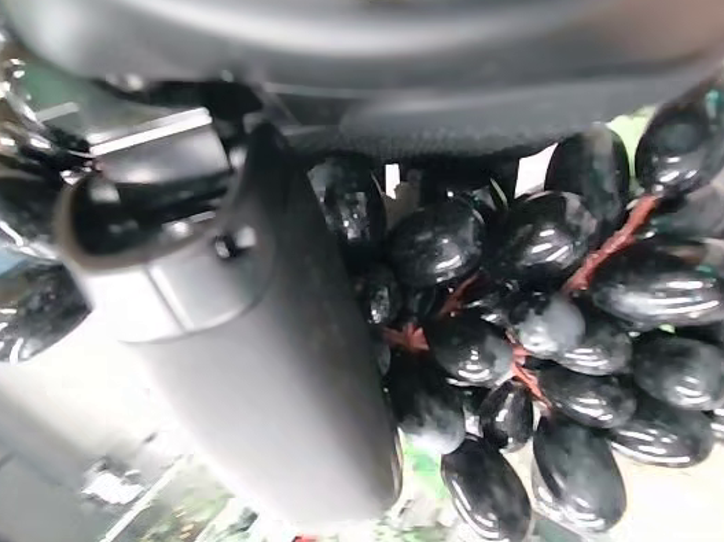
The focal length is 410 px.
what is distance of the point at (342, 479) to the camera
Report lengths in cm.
8.3 cm
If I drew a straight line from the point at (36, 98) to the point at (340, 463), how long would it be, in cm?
7.6 cm
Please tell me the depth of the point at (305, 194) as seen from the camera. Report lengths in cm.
6.7 cm
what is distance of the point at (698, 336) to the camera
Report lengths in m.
0.099 m
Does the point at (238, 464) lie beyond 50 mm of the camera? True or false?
True
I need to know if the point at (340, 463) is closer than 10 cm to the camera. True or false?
True
